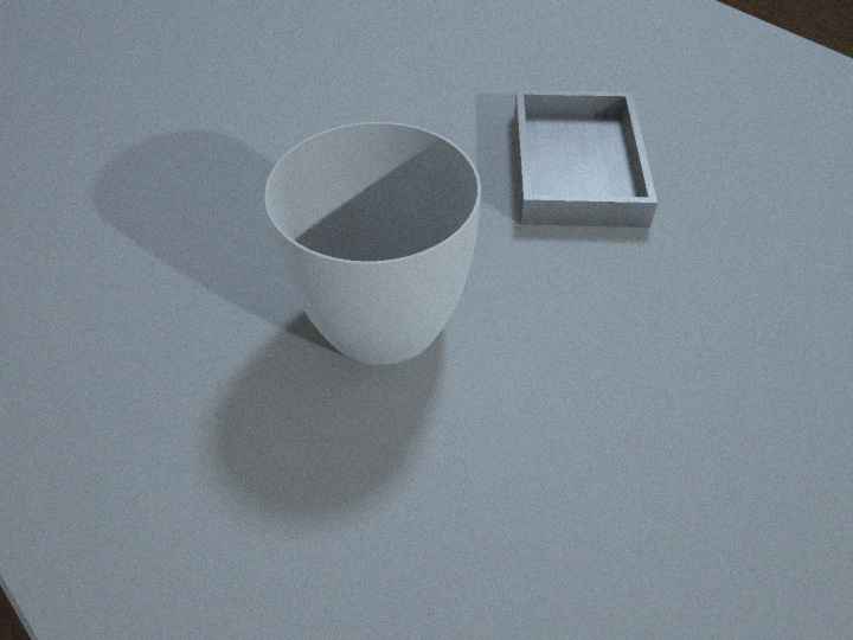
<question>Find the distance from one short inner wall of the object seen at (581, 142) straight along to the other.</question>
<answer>3.3 inches</answer>
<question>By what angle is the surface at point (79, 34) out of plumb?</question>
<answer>90°</answer>
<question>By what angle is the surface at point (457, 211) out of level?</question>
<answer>84°</answer>
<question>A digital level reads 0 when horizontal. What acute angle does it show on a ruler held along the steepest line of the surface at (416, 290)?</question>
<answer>87°</answer>
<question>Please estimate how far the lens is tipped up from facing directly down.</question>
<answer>40°</answer>
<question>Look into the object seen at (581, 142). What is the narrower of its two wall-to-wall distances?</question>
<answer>2.2 inches</answer>
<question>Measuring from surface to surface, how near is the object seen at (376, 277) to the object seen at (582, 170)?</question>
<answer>2.2 inches</answer>
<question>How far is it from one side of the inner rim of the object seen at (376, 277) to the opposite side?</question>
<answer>3.0 inches</answer>
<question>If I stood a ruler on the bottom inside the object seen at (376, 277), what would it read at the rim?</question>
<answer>2.7 inches</answer>
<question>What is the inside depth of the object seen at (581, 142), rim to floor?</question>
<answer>0.5 inches</answer>
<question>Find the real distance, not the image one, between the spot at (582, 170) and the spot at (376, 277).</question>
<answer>7.1 inches</answer>
